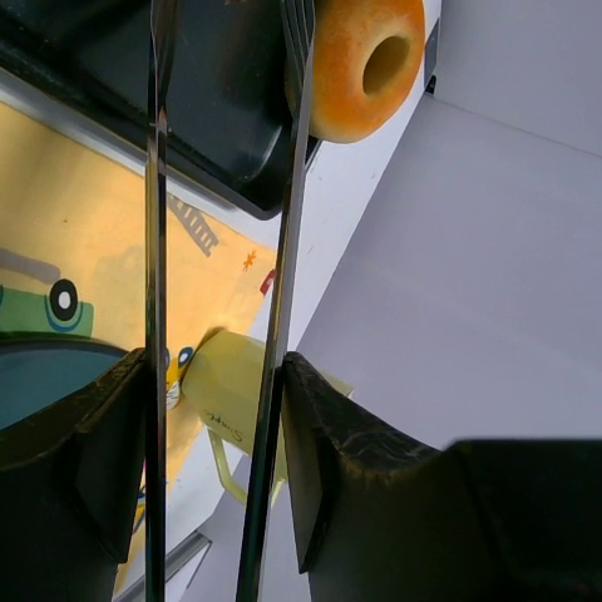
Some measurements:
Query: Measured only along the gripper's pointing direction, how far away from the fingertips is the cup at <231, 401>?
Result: 8.6 cm
